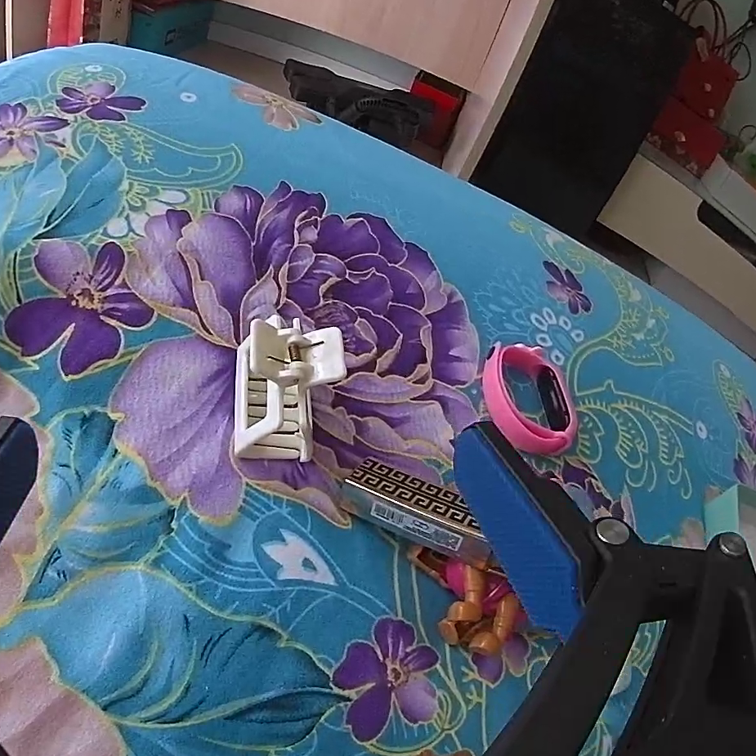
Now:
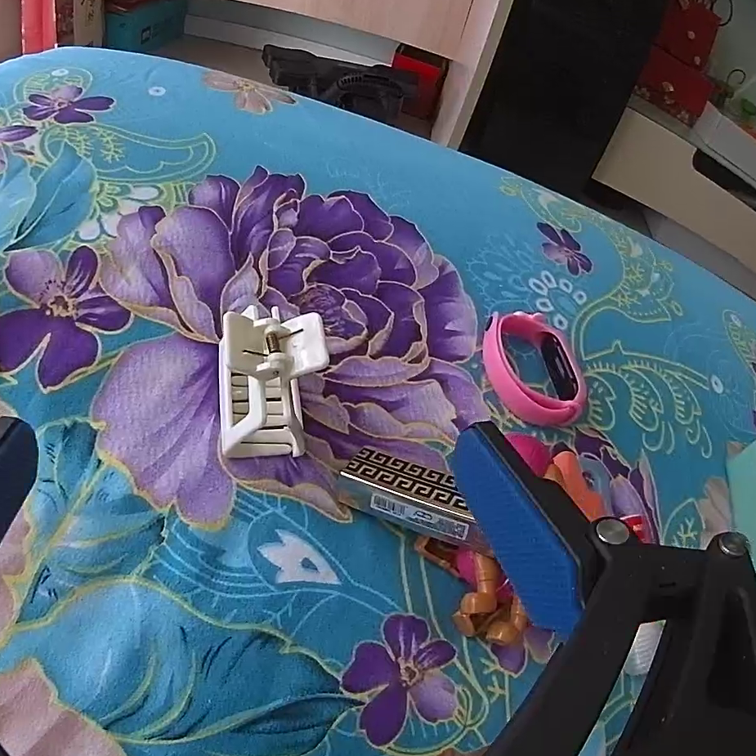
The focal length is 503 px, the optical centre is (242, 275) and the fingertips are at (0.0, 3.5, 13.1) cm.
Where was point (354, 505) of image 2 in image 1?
[354, 511]
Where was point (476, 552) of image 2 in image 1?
[466, 563]
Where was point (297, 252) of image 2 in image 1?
[314, 268]
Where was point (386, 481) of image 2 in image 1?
[388, 491]
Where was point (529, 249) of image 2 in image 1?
[533, 285]
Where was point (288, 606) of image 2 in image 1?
[286, 602]
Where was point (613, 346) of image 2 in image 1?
[605, 385]
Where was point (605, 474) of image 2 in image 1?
[588, 504]
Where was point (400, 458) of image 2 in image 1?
[402, 471]
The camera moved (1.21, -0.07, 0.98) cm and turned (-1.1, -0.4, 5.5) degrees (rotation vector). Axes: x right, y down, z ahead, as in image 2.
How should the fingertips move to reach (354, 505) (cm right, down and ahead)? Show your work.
Match in image 1: (354, 511)
Lens distortion: too large to triangulate
Depth by eye ≈ 16.8 cm
Right of the camera ≈ 4.1 cm
Down from the camera ≈ 8.5 cm
From the fingertips = (right, down, depth) - fingertips = (4.1, 8.5, 16.8) - (0.0, 3.5, 13.1) = (4.1, 5.0, 3.7) cm
Is that point where the fingertips would close? no
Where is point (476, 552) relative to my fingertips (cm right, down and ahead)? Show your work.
Match in image 1: (466, 563)
Lens distortion: too large to triangulate
Depth by eye ≈ 13.8 cm
Right of the camera ≈ 7.9 cm
Down from the camera ≈ 9.4 cm
From the fingertips = (right, down, depth) - fingertips = (7.9, 9.4, 13.8) - (0.0, 3.5, 13.1) = (7.9, 5.9, 0.7) cm
Is that point where the fingertips would close? no
